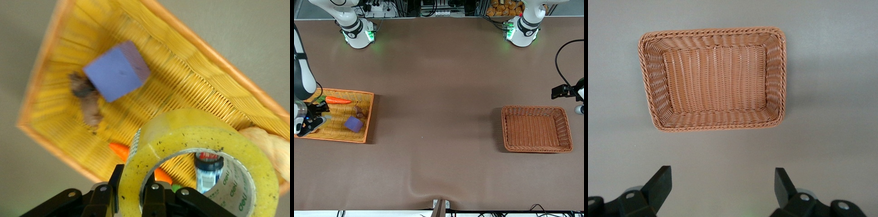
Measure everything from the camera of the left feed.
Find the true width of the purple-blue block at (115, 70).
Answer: approximately 3.2 in
